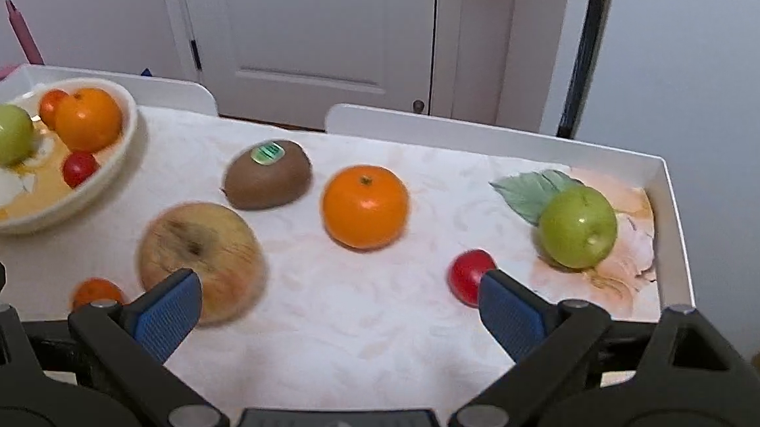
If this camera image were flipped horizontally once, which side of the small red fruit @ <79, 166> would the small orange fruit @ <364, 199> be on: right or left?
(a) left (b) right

a

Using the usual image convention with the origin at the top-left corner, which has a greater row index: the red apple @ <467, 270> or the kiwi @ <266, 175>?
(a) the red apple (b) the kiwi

a

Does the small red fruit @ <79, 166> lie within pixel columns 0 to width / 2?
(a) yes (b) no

a

